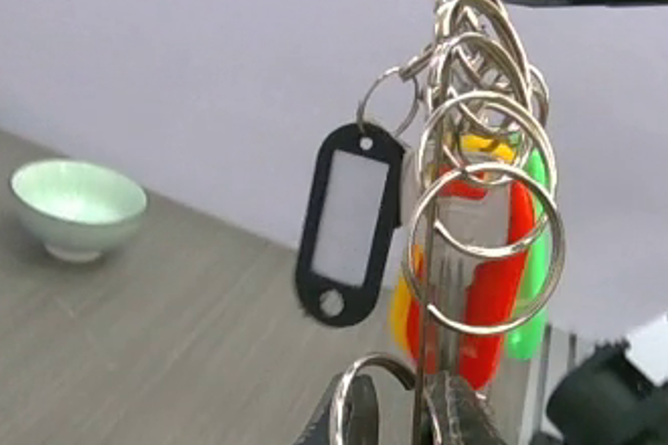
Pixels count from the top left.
> Width of the pale green bowl please. Give it in inches. A rough figure will do.
I'd estimate 4 in.
> How far away does the pale green bowl sit from the point where this was shot, in inches? A rough figure will do.
Approximately 25 in.
